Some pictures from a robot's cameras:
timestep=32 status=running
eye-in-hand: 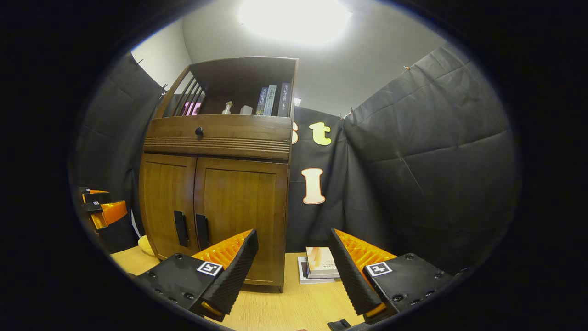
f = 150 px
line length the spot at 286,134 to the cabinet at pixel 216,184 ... 27 cm
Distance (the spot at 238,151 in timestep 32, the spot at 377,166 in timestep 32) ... 78 cm
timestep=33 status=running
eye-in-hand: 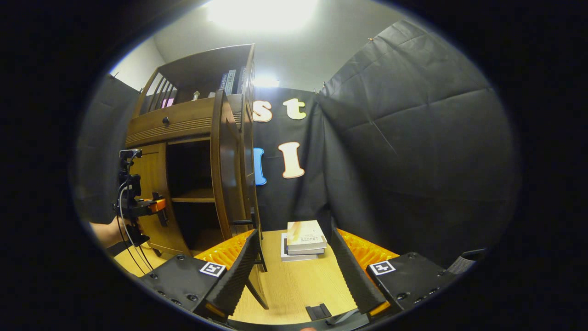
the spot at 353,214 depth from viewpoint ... 84 cm
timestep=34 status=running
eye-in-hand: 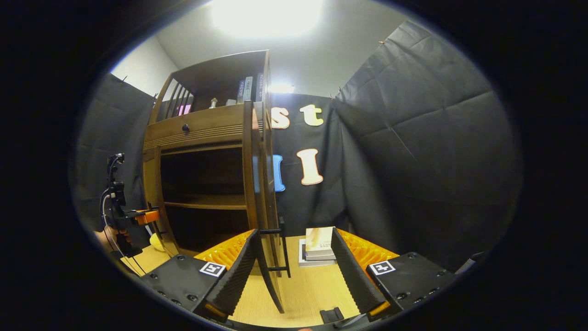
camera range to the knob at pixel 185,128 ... 38 cm
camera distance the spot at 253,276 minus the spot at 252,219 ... 29 cm
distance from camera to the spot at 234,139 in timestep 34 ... 43 cm
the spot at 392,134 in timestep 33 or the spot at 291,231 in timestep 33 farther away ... the spot at 291,231 in timestep 33
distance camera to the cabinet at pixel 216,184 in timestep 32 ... 38 cm
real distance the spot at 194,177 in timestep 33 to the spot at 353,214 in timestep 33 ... 97 cm
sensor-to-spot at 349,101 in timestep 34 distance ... 100 cm
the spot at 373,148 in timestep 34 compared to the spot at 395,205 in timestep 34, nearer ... the spot at 395,205 in timestep 34
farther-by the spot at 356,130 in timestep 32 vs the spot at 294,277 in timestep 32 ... 59 cm
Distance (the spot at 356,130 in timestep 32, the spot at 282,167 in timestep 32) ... 96 cm
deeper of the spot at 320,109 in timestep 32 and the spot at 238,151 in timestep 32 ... the spot at 320,109 in timestep 32
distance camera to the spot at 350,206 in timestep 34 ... 100 cm
